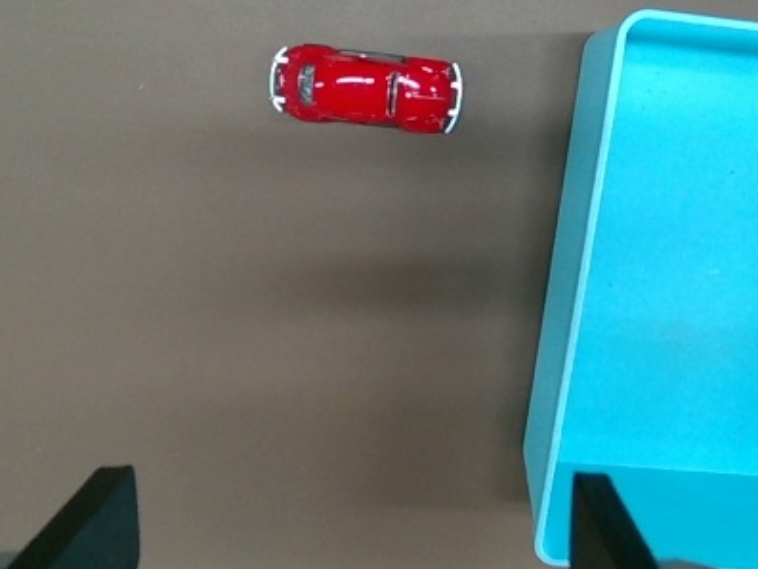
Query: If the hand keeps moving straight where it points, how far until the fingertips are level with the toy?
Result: 11 inches
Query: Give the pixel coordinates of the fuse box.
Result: No fuse box in view, so I can't say.
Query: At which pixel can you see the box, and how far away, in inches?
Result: (x=558, y=335), 17 inches
